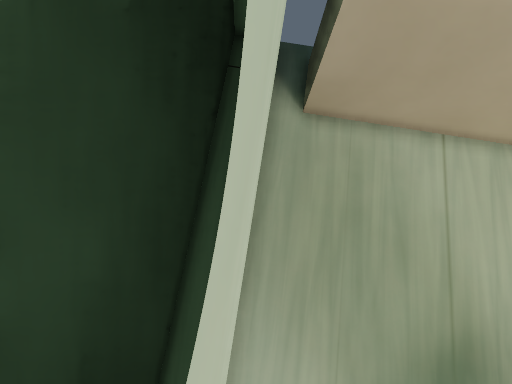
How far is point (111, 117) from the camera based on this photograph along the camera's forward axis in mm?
215

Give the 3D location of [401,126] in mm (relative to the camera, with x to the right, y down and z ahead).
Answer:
(346, -156, 653)

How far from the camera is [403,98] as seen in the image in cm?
56.0

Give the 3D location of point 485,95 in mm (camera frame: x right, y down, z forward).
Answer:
(434, -182, 518)

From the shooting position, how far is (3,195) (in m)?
0.134

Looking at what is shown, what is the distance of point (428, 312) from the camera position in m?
0.542

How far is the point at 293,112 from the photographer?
65.8cm

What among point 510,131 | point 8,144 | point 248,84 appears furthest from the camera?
point 510,131

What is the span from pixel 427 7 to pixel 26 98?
475 millimetres

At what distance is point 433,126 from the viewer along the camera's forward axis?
63.4 cm

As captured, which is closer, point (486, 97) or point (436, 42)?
point (436, 42)

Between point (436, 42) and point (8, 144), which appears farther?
point (436, 42)

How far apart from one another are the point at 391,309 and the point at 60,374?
1.779 feet

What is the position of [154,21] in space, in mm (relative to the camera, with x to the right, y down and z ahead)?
(-97, -163, 262)

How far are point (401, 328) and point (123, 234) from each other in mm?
538

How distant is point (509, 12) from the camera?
1.210 ft

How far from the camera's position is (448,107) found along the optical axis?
565 mm

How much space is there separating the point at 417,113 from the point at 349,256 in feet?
1.132

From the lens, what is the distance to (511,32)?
1.295ft

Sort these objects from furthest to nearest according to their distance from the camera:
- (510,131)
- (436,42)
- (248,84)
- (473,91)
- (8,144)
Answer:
(510,131) > (473,91) > (436,42) > (8,144) > (248,84)

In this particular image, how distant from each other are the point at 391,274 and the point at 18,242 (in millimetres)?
595

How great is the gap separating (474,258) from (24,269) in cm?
73.1

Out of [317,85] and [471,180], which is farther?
[471,180]
